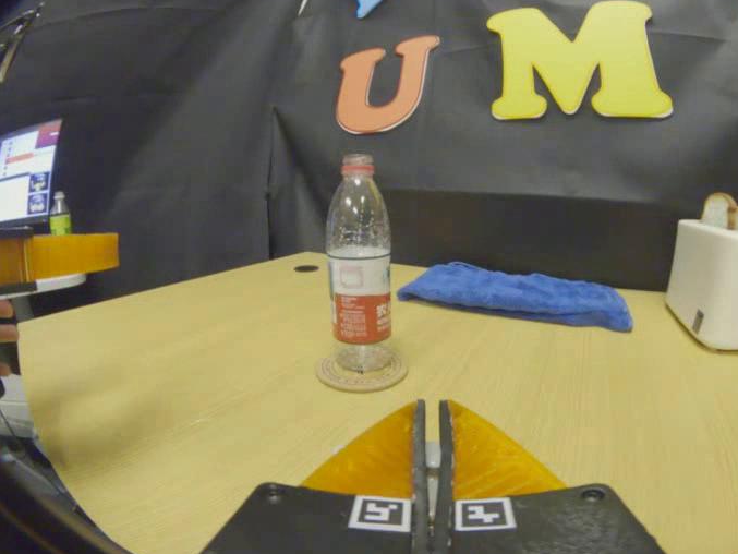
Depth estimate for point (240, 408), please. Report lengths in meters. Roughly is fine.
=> 0.28 m
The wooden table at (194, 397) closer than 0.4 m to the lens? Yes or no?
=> yes
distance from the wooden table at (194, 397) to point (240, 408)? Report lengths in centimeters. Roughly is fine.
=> 5 cm
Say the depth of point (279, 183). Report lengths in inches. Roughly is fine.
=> 41 in
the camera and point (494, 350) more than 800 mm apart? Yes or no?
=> no
